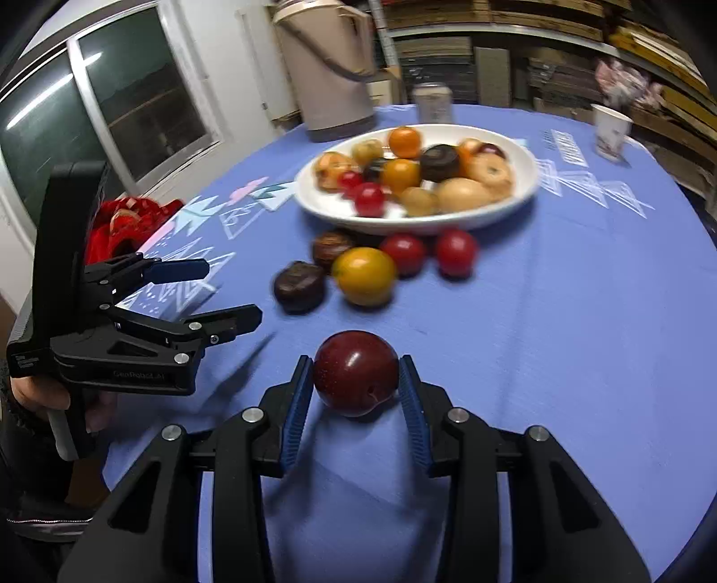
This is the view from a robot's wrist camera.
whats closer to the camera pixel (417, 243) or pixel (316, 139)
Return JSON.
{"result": "pixel (417, 243)"}

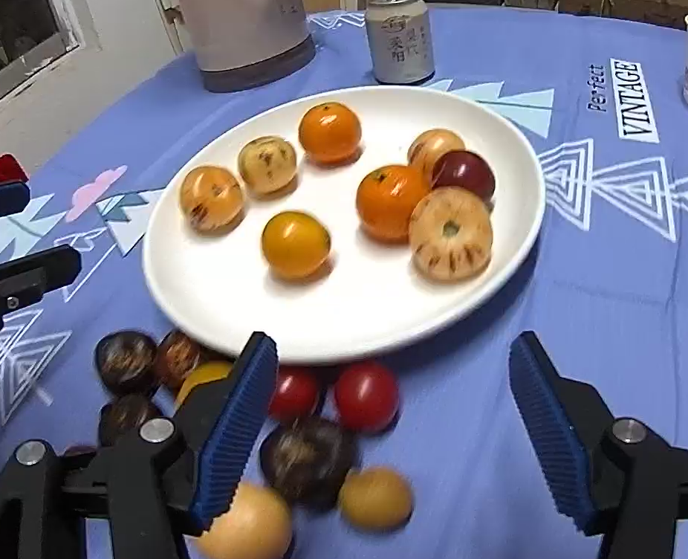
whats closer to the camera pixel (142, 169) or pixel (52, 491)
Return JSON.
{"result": "pixel (52, 491)"}

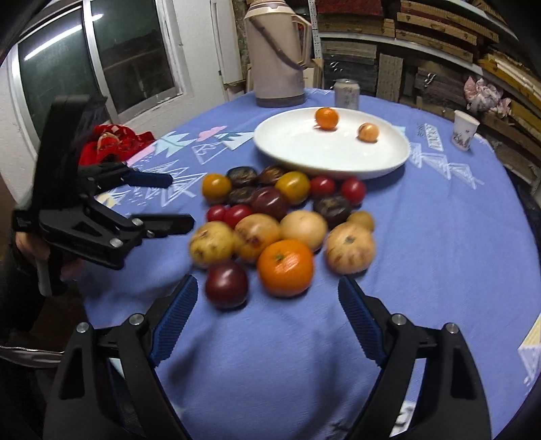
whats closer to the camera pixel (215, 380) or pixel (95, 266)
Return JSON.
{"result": "pixel (215, 380)"}

